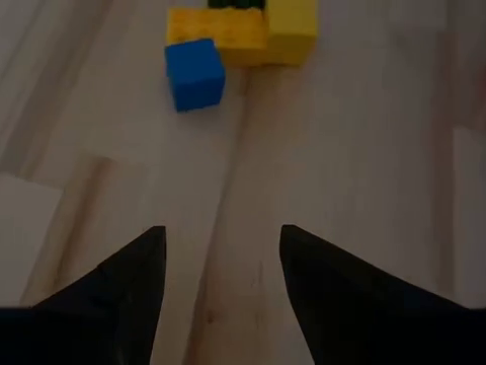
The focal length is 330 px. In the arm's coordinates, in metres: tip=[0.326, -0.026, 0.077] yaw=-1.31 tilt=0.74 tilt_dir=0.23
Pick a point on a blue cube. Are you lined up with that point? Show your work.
Blue cube: at (193, 74)
Spot straight below the gripper: (210, 274)
Offset right in the image ≈ -0.010 m
Offset up in the image ≈ 0.107 m
Image right, in the arm's axes = (cos(yaw), sin(yaw)) = (cos(-1.31), sin(-1.31)) = (0.258, -0.966)
Image up, in the arm's axes = (-sin(yaw), cos(yaw)) = (0.966, 0.258)
Move = offset right × image right + offset up × image up = -0.010 × (0.258, -0.966) + 0.107 × (0.966, 0.258) = (0.101, 0.037) m
Target = tip + move = (0.326, -0.026) + (0.101, 0.037) = (0.427, 0.011) m
Length of the move = √(0.101² + 0.037²) = 0.108 m
Lined up (within 0.02 m)? 0.108 ≥ 0.02, so no
